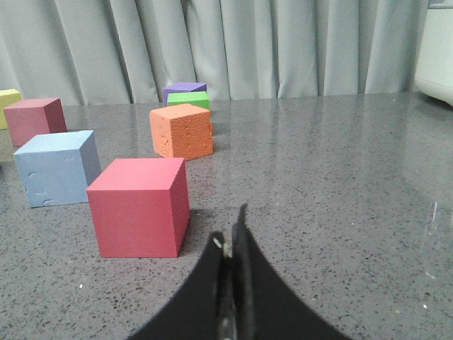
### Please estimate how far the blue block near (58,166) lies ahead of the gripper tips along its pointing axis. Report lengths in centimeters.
22.4 centimeters in the pointing direction.

